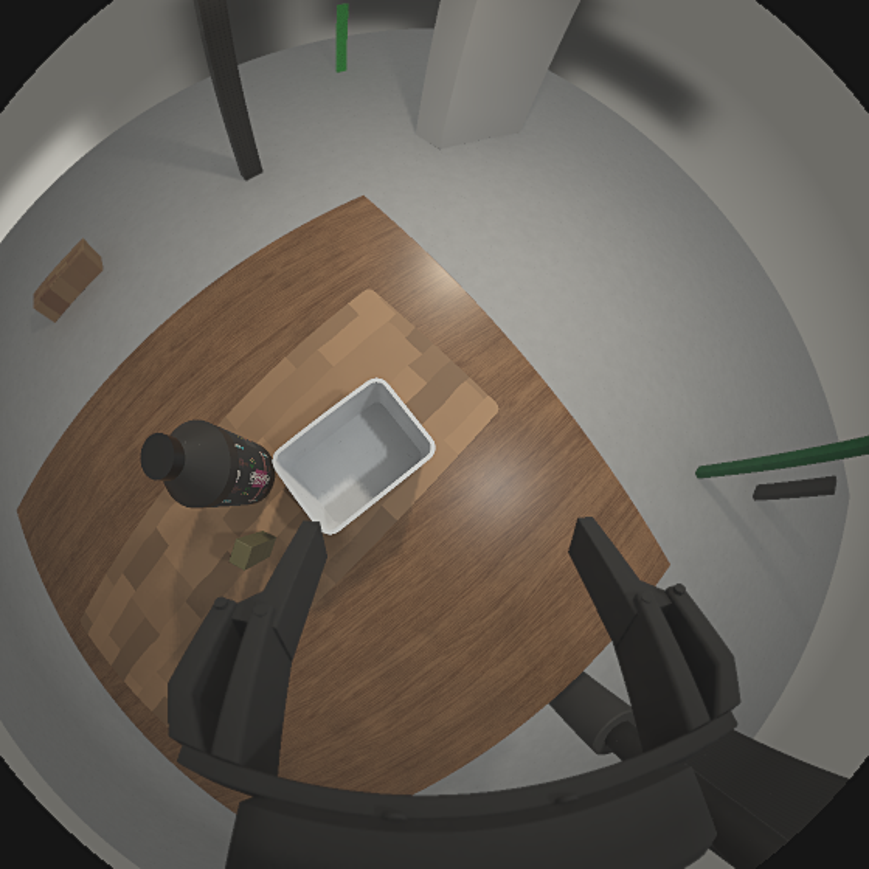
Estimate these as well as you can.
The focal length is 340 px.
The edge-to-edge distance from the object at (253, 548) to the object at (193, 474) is 2.9 cm.
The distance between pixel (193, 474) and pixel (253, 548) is 9.3 cm.
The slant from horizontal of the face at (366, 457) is 0 deg.
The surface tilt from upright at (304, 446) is 1 deg.
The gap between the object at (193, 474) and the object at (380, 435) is 2.1 cm.
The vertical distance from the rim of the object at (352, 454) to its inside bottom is 6.7 cm.
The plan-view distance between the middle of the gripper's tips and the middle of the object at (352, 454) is 7.4 cm.
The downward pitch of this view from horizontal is 77 deg.
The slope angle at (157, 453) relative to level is 0 deg.
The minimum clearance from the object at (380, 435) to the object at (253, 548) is 5.8 cm.
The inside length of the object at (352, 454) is 11.3 cm.
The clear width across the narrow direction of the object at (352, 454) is 7.7 cm.
